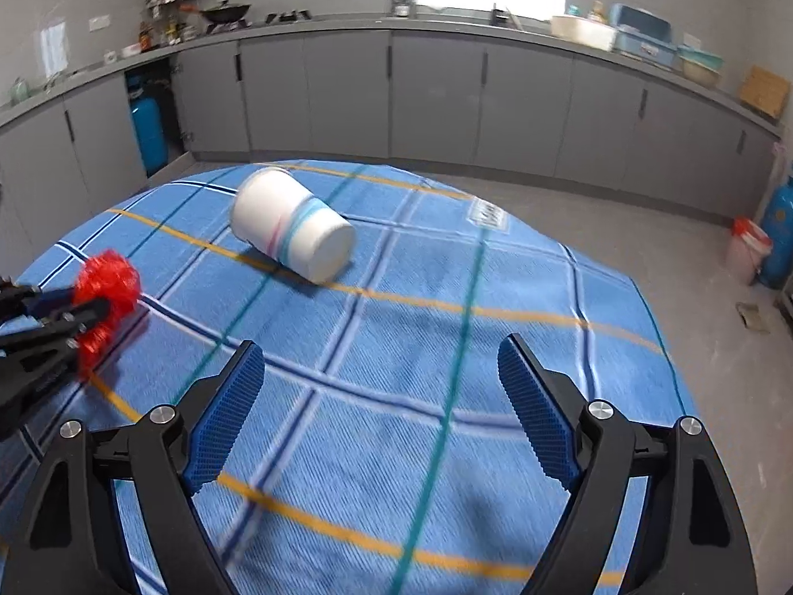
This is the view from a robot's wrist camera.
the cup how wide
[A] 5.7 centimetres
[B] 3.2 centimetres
[A]
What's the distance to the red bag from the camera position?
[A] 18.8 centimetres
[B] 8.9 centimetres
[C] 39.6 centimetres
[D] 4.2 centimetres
[A]
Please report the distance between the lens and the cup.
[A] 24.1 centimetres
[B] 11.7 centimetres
[A]
